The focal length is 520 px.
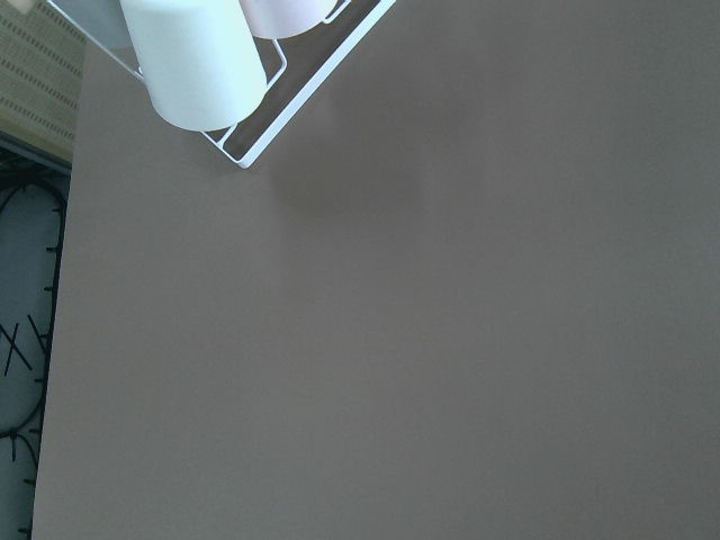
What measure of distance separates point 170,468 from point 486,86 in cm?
38.2

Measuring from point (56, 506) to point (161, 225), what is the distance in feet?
0.798

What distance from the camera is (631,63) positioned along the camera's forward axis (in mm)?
377

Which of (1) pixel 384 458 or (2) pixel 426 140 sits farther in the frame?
(2) pixel 426 140

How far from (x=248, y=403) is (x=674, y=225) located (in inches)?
13.01

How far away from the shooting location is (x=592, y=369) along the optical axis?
35.3cm

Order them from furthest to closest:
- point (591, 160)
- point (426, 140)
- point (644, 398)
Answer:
point (426, 140)
point (591, 160)
point (644, 398)

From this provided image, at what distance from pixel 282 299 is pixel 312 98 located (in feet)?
0.544

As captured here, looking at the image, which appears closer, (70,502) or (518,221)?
(518,221)

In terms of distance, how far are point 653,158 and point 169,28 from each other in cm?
32.2

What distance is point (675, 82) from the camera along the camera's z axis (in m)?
0.368

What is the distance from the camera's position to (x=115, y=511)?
410 millimetres

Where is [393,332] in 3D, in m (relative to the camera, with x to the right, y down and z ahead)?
(0.024, 0.044, 0.385)

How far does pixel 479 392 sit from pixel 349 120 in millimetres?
230

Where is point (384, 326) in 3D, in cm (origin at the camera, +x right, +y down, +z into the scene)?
(1.7, 4.0, 38.7)

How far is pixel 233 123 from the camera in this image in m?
0.336

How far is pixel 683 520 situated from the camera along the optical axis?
32.9 centimetres

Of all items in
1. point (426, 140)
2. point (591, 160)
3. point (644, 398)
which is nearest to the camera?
point (644, 398)

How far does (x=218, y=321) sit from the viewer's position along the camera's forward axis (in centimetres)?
41.6

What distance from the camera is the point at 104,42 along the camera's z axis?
32.9cm

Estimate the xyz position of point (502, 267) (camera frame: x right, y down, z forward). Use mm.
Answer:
(102, -4, 375)

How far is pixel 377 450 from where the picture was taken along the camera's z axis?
14.75 inches
